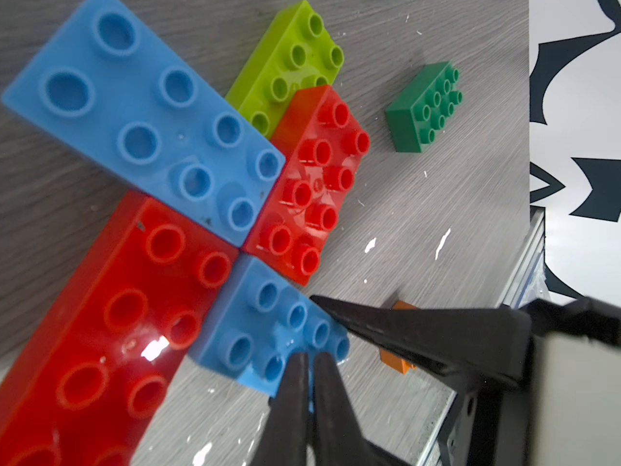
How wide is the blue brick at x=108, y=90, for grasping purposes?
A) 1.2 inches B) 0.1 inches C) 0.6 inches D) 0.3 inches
A
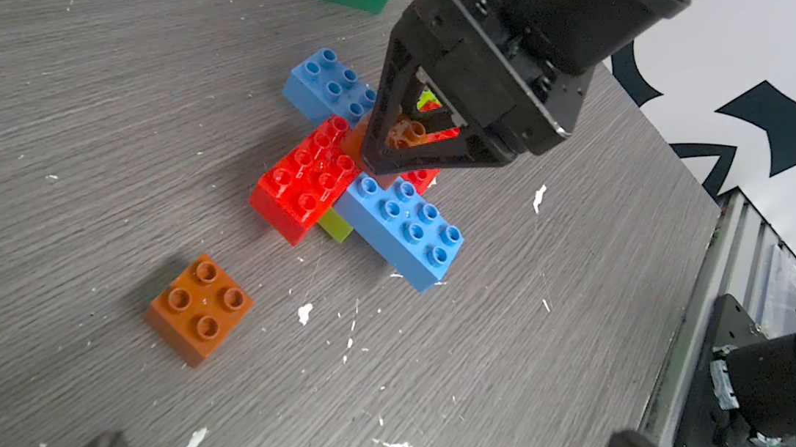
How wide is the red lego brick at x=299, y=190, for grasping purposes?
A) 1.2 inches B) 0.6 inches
A
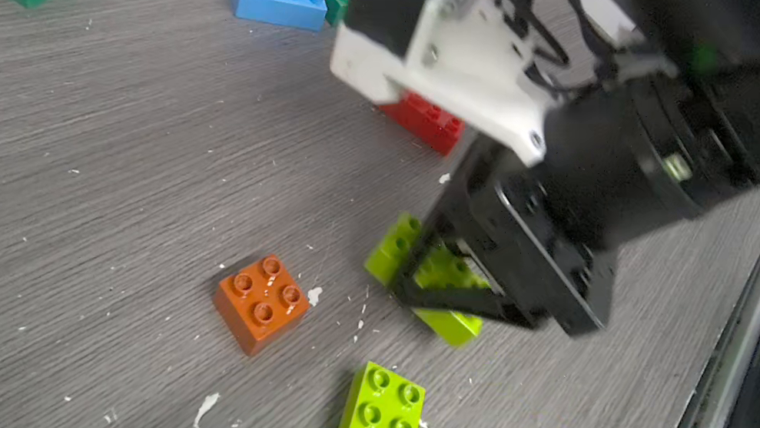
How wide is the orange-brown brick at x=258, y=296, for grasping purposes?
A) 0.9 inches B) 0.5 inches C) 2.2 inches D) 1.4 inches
D
